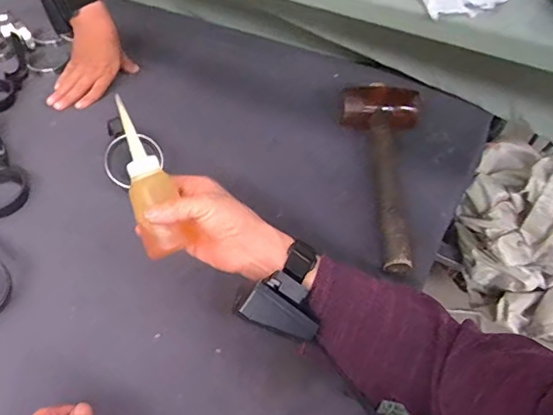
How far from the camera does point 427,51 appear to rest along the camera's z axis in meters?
0.590

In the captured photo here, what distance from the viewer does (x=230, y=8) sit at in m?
0.804

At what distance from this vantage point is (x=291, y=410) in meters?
0.409

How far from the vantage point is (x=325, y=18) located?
2.023 feet

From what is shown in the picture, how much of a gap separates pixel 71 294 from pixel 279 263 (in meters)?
0.229

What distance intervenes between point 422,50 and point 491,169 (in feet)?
1.258

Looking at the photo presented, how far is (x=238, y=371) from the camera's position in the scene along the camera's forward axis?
0.423 meters

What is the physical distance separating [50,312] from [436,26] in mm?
499

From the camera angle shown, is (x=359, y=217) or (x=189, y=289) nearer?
(x=189, y=289)

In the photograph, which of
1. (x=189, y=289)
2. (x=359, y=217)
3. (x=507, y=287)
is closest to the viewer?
(x=189, y=289)

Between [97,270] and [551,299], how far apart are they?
0.739 m

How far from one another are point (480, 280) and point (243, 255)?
62.7 cm

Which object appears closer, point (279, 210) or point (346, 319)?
point (346, 319)

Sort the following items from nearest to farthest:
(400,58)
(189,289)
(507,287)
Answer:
(189,289)
(400,58)
(507,287)

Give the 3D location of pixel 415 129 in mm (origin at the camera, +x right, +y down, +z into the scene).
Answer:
(187, -107, 659)

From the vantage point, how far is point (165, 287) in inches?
18.79

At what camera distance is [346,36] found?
0.657m

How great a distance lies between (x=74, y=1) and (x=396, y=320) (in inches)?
23.10

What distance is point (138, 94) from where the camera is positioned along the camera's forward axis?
0.691 metres

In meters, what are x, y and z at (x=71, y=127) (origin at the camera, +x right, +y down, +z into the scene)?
(-0.298, -0.115, 0.649)

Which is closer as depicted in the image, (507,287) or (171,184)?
(171,184)

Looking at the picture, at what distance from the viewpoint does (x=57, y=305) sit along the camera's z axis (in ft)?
1.502

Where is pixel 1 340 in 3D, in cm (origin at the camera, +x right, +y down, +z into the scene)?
(-27.0, 13.0, 43.3)
